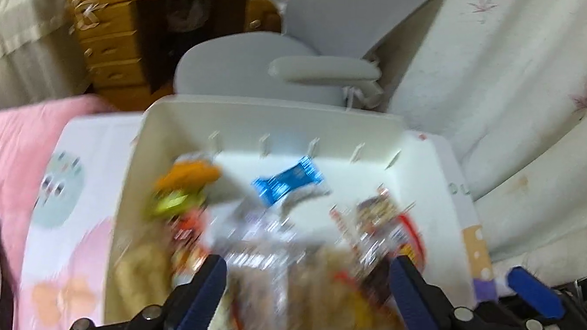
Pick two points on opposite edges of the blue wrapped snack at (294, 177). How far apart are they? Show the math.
Real size: about 7.6 cm
Edges: (258, 194), (316, 167)
Size in the image = sqrt((316 - 258)^2 + (194 - 167)^2) = 64 px
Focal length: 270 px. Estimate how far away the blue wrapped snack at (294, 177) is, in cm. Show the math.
Distance from the camera = focal length * real size / size in the image = 270 * 7.6 / 64 = 32.1 cm
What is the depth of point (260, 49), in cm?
75.6
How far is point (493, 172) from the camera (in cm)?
34.2
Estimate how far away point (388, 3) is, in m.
0.47
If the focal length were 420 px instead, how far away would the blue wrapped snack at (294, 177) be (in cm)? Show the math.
Distance from the camera = focal length * real size / size in the image = 420 * 7.6 / 64 = 49.9 cm
